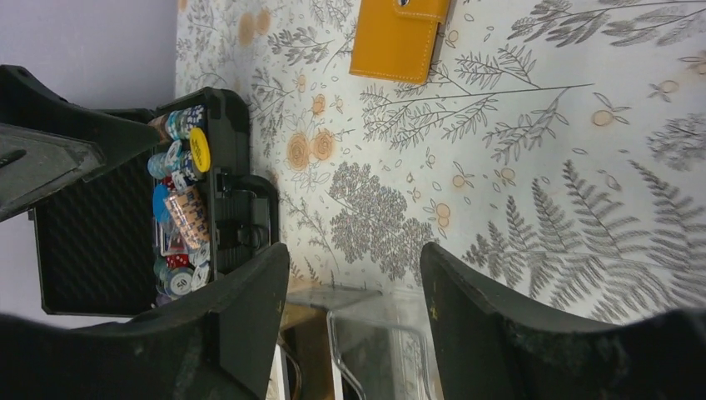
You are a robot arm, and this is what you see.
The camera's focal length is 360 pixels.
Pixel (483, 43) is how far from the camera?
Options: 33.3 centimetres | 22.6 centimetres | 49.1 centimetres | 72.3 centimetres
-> 22.6 centimetres
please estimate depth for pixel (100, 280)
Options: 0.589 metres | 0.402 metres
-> 0.589 metres
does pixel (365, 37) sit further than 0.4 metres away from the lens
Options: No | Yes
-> No
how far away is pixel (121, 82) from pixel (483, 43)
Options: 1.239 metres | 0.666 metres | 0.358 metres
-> 0.666 metres
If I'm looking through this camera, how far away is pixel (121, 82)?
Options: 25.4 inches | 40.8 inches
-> 25.4 inches
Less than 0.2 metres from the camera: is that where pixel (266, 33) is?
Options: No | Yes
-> No
